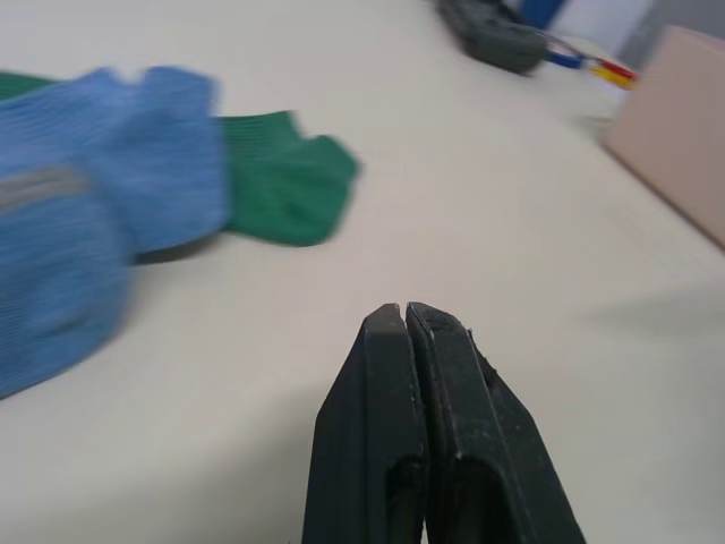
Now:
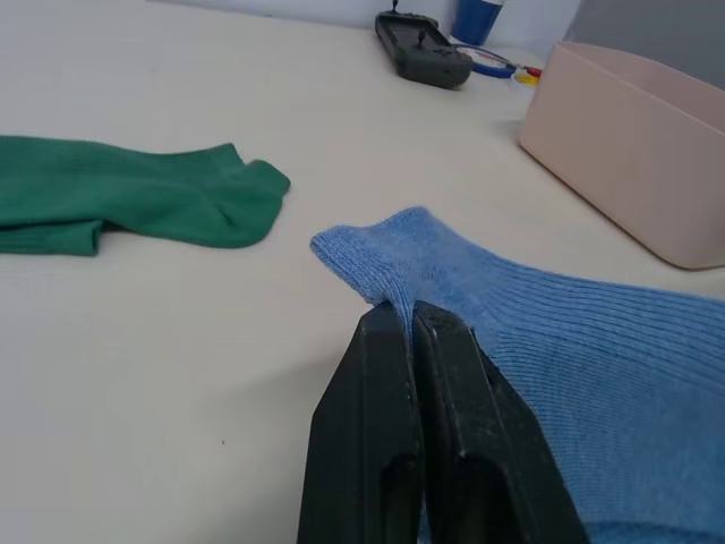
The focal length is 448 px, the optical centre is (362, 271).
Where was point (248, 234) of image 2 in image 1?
[312, 228]
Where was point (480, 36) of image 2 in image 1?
[547, 21]
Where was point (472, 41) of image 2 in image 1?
[540, 24]
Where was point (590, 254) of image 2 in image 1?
[699, 283]
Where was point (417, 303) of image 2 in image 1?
on the gripper
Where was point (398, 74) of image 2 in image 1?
[464, 51]
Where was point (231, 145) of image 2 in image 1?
[291, 113]
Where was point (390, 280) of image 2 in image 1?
moved
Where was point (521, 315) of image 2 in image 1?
out of view
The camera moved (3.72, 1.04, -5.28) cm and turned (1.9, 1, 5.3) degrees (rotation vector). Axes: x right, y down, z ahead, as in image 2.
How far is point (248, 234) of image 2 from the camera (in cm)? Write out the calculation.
Match in image 1: (312, 228)
Lens distortion: small
Corrected for the turn = (312, 228) rotated by (-1.9, -1, -5.3) degrees = (301, 248)
Parallax in x = 301 - 248 = 53 px
Pixels from centre = 301 - 362 = -61 px
Depth = (focal length * move right - pixels from centre * move ahead) / parallax = (448 * 3.72 - (-61) * (-5.28)) / 53 = (1666.56 - 322.08) / 53 = 1344.48 / 53 = 25.4 cm
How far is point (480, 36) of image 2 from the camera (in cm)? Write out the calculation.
Match in image 1: (547, 21)
Lens distortion: small
Corrected for the turn = (547, 21) rotated by (-1.9, -1, -5.3) degrees = (512, 27)
Parallax in x = 512 - 480 = 32 px
Pixels from centre = 512 - 362 = 150 px
Depth = (focal length * move right - pixels from centre * move ahead) / parallax = (448 * 3.72 - 150 * (-5.28)) / 32 = (1666.56 - (-792)) / 32 = 2458.56 / 32 = 76.8 cm
